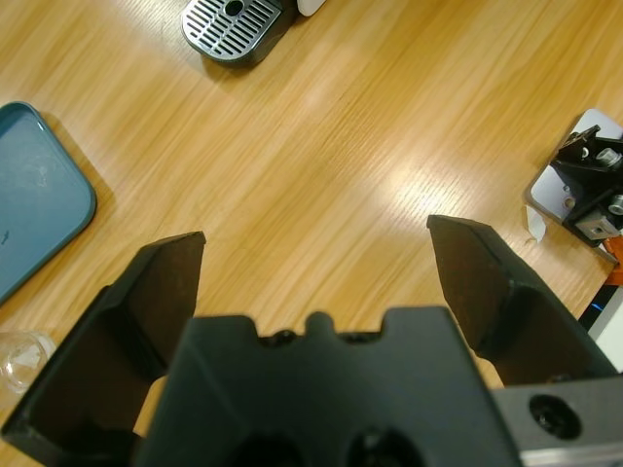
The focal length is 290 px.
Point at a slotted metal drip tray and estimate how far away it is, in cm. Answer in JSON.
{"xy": [224, 29], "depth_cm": 27.1}
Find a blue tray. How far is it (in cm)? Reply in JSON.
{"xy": [46, 194], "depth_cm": 29.6}
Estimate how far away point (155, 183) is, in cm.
29.3
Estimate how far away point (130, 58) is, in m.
0.302
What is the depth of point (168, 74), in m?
0.299
